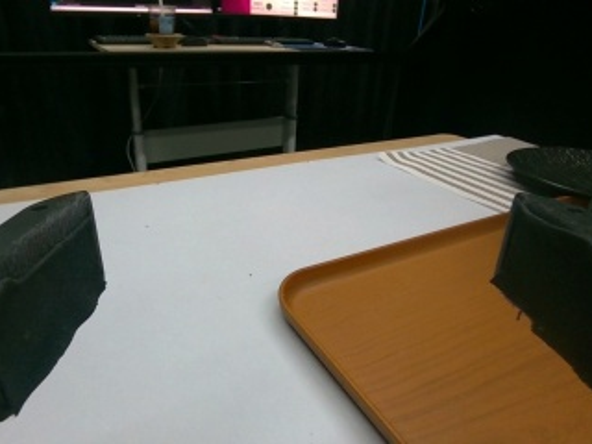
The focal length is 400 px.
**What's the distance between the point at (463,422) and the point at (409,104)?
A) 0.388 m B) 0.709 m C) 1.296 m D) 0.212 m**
C)

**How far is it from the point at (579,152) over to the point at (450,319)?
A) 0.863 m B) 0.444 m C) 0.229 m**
B)

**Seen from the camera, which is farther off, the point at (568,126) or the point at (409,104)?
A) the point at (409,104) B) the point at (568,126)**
A)

